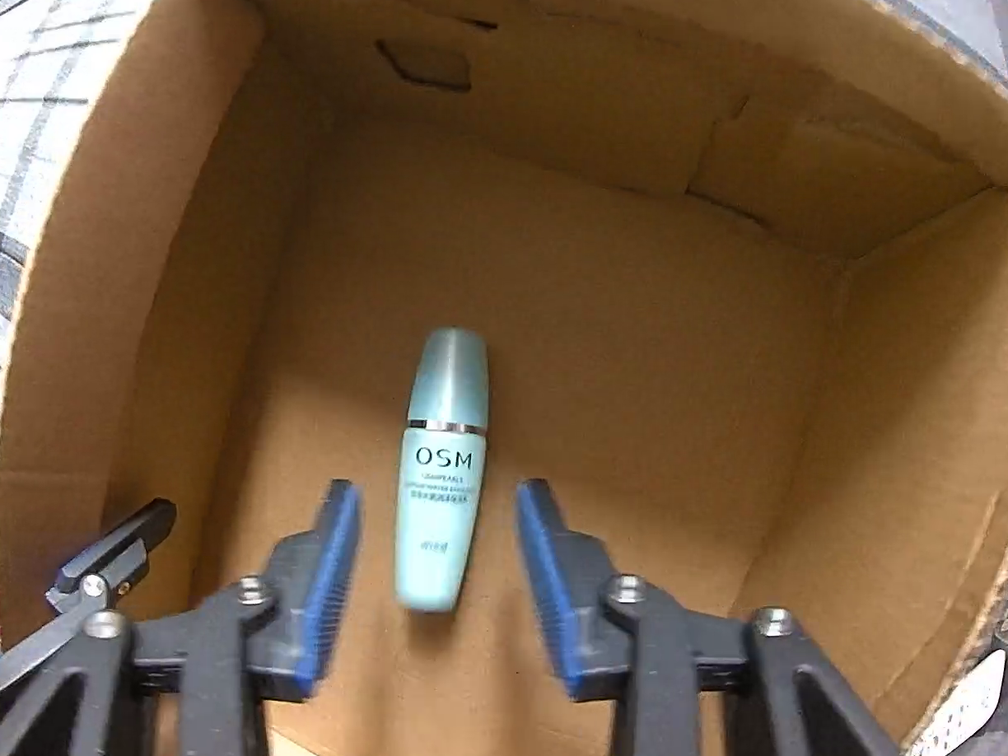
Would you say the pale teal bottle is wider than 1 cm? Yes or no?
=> Yes
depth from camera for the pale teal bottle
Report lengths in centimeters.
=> 15.2
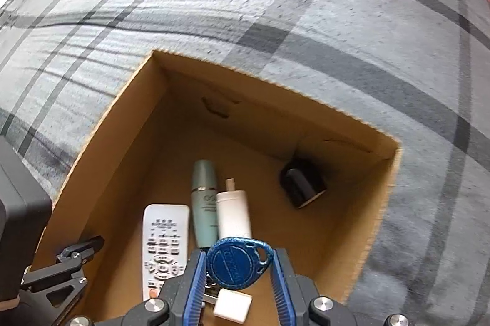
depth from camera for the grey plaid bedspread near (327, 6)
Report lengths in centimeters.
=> 31.3
